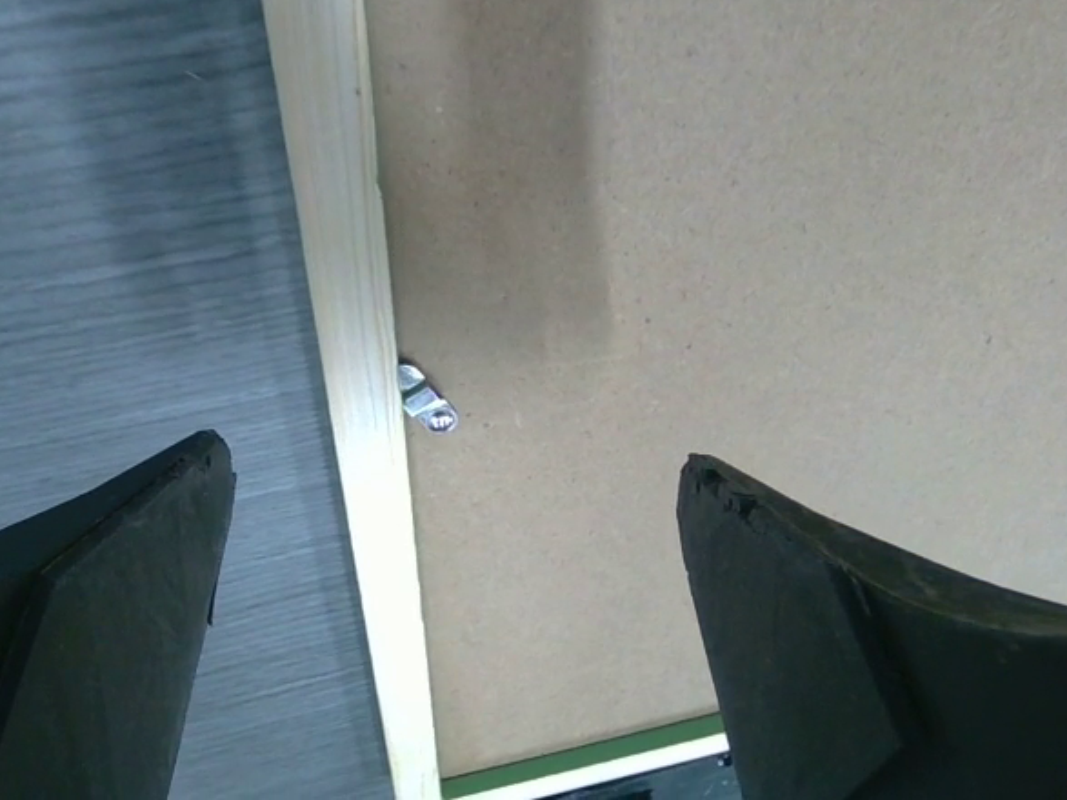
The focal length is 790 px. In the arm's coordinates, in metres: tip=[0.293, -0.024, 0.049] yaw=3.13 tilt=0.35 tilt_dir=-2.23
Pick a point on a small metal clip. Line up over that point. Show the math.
Small metal clip: pixel (426, 404)
Going straight down, the gripper lands at: (422, 356)
Offset right in the image ≈ 0.001 m
Offset up in the image ≈ -0.012 m
Image right, in the arm's axes = (cos(yaw), sin(yaw)) = (cos(3.13), sin(3.13)) = (-1.000, 0.012)
Image up, in the arm's axes = (-sin(yaw), cos(yaw)) = (-0.012, -1.000)
Move = offset right × image right + offset up × image up = 0.001 × (-1.000, 0.012) + (-0.012) × (-0.012, -1.000) = (-0.001, 0.012) m
Target = tip + move = (0.293, -0.024) + (-0.001, 0.012) = (0.292, -0.012) m
Distance to move = √((-0.001)² + 0.012²) = 0.012 m
Lined up already (within 0.02 m)? 0.012 < 0.02, so yes
